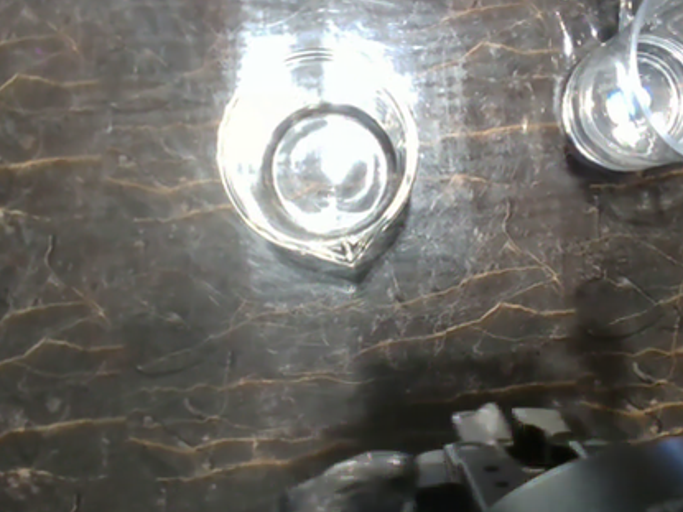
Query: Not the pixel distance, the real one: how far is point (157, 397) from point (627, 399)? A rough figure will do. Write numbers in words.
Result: twenty-seven centimetres
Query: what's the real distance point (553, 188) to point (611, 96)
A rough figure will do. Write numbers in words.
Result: six centimetres
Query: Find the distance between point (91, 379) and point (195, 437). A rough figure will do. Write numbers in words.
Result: seven centimetres
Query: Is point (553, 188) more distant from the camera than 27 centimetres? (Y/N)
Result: Y
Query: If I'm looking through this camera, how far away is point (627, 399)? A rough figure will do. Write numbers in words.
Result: forty-two centimetres
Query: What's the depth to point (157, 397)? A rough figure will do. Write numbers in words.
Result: forty-three centimetres
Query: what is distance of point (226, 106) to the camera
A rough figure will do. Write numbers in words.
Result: forty-two centimetres
